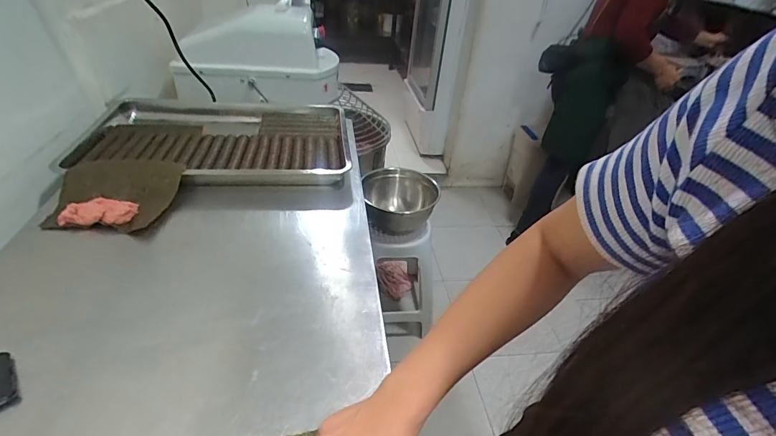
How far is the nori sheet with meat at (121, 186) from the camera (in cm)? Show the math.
Opposite edges: (40, 227), (182, 167)
Physical span ≈ 29.3 cm
Span in pixels = √((182 - 40)² + (227 - 167)²) = 154 px
Focal length ≈ 400 px
Depth = focal length × physical span / span in pixels = 400 × 29.3 / 154 = 76.1 cm
